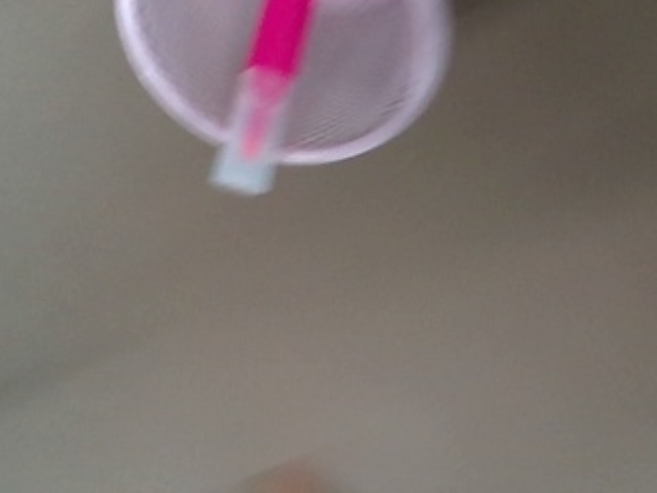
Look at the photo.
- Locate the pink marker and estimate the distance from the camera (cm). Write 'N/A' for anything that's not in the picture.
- (287, 13), 24.7 centimetres
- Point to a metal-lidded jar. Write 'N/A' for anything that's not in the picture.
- N/A
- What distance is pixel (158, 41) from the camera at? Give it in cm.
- Roughly 23.7 centimetres.
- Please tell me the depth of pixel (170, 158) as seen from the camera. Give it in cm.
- It's roughly 38.8 centimetres from the lens.
